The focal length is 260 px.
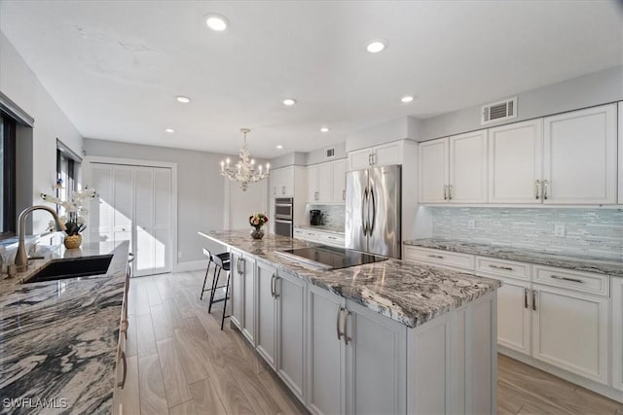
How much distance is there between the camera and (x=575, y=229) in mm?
2441

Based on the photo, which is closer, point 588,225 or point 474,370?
point 474,370

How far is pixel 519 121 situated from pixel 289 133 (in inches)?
112

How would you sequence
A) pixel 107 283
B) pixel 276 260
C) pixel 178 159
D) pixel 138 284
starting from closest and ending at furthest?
pixel 107 283 → pixel 276 260 → pixel 138 284 → pixel 178 159

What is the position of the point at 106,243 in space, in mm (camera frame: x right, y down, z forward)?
(-2057, 362, 2631)

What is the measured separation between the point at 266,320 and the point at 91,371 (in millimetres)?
1617

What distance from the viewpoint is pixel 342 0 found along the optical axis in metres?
1.42

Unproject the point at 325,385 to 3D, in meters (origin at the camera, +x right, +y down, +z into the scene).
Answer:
(0.08, 1.05, 1.54)

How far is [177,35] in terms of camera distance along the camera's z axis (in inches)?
67.8

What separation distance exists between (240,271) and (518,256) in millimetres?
2580

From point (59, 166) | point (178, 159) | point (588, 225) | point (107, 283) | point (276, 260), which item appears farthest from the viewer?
point (178, 159)

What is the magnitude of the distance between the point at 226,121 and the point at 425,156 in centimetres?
266

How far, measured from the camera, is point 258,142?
4664 millimetres

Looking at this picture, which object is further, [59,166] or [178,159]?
[178,159]

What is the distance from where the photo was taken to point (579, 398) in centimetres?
190

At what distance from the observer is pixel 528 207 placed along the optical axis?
2.54 metres

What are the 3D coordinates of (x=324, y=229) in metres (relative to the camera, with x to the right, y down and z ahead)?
(0.24, 0.42, 4.88)

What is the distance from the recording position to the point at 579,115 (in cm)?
225

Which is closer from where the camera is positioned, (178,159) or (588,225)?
(588,225)

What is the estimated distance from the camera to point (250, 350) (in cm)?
249

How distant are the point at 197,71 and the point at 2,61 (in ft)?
3.88

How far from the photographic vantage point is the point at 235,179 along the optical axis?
12.6 feet

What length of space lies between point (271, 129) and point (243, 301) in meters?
2.47
